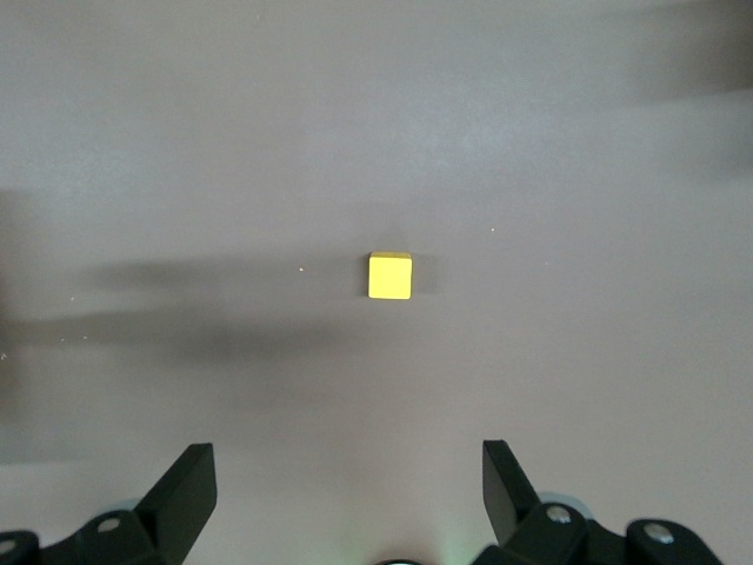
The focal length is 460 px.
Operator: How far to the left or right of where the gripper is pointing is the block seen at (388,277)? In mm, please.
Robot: 25mm to the right
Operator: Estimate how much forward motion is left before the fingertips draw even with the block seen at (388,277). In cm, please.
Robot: Around 37.6cm
